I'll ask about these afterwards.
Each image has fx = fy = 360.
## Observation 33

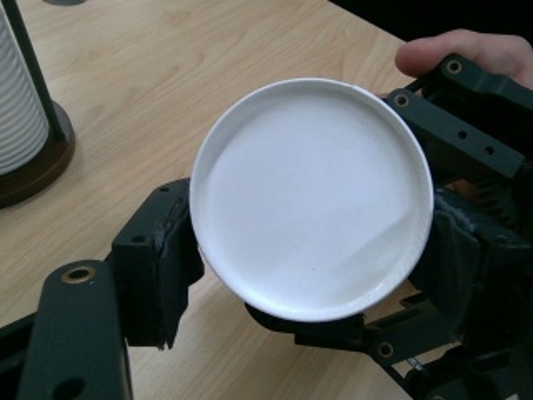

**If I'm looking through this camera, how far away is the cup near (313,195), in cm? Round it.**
Maybe 9 cm.

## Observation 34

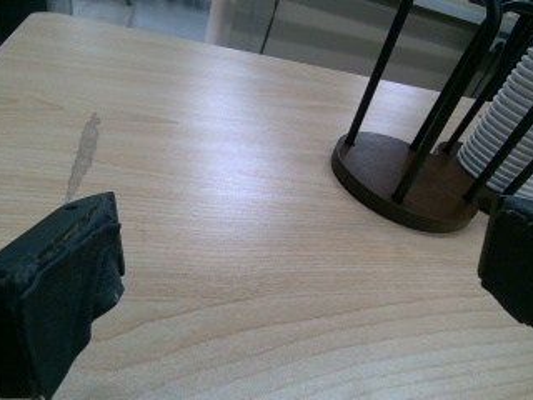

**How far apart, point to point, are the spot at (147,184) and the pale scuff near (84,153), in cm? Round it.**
Straight line: 4 cm.

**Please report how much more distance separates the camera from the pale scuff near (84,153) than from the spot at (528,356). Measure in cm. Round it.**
Roughly 3 cm farther from the camera.

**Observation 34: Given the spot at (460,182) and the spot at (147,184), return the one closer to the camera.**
It looks like the spot at (147,184) is nearer.

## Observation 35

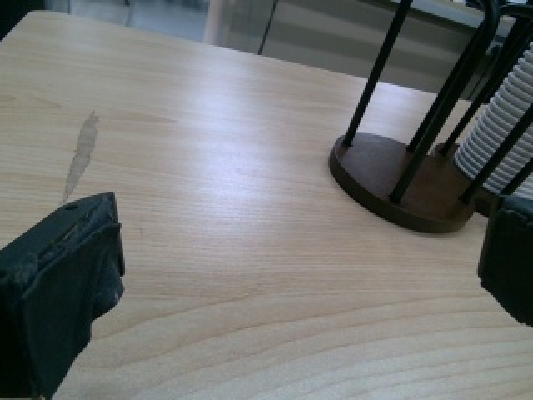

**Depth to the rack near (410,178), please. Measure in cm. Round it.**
Roughly 22 cm.

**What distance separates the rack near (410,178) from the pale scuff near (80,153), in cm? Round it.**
It comes to 19 cm.

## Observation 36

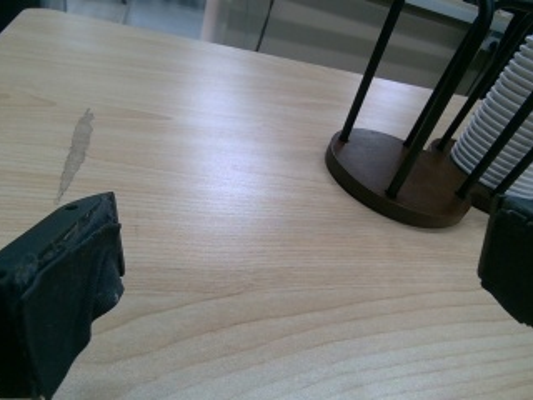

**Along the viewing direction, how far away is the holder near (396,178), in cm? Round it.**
Close to 22 cm.

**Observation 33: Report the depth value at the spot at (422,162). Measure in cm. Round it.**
Maybe 8 cm.

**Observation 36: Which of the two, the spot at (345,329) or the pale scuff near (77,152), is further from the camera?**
I think the pale scuff near (77,152).

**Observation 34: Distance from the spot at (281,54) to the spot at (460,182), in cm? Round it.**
Roughly 140 cm.

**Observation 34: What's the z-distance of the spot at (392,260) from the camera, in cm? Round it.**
Depth: 20 cm.

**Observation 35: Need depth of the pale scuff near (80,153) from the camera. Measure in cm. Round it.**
About 20 cm from the camera.

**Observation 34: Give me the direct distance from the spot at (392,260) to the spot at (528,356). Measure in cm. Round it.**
Just about 7 cm.

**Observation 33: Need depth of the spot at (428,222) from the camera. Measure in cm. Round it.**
About 8 cm.

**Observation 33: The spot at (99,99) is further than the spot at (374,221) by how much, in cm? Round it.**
That's about 21 cm.

